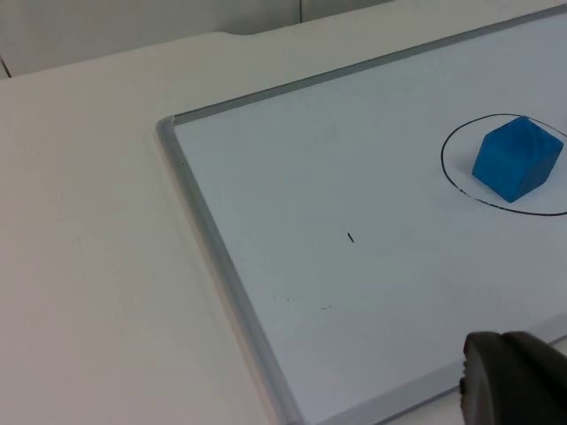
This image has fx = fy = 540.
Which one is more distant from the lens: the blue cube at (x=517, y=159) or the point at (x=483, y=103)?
the point at (x=483, y=103)
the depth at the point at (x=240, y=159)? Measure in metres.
0.561 m
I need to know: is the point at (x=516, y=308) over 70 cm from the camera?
no
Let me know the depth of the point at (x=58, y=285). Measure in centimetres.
46.6 cm
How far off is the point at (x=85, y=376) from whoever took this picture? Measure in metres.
0.410 m
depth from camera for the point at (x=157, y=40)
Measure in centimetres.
72.6 cm
